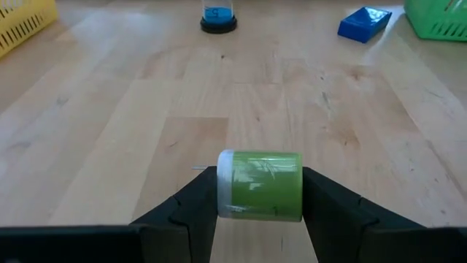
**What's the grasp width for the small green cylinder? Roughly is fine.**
3 cm

